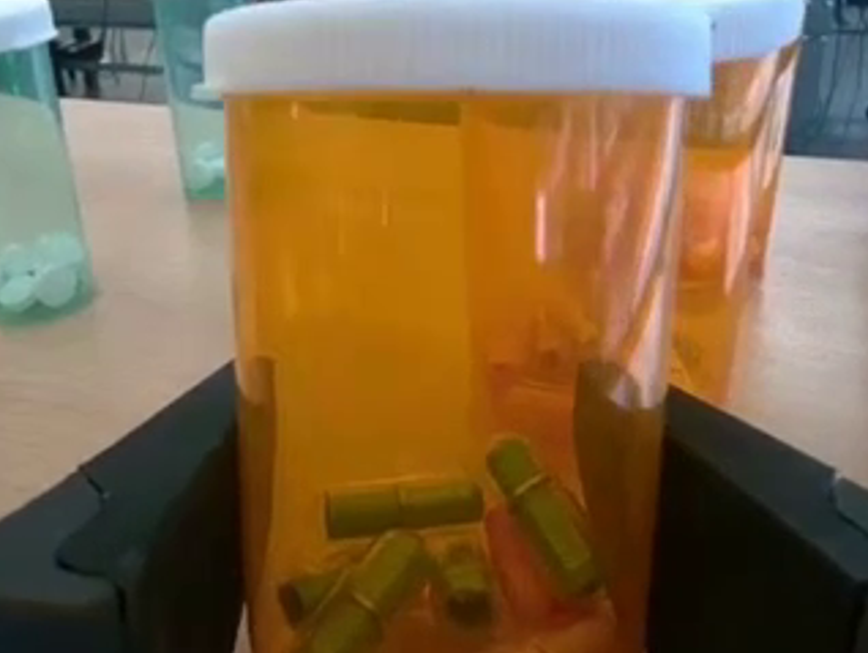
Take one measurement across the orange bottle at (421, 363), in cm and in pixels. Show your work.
True size ≈ 3.8 cm
Endpoints: (238, 363), (664, 363)
Apparent size = 664 - 238 = 426 px
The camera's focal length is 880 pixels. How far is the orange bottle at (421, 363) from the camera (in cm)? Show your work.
Distance from the camera = focal length · true size / apparent size = 880 · 3.8 / 426 = 7.8 cm
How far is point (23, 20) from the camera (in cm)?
16.5
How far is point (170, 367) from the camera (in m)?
0.165
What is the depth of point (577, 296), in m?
0.073
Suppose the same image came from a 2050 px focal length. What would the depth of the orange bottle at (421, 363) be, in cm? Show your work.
Distance from the camera = focal length · true size / apparent size = 2050 · 3.8 / 426 = 18.3 cm
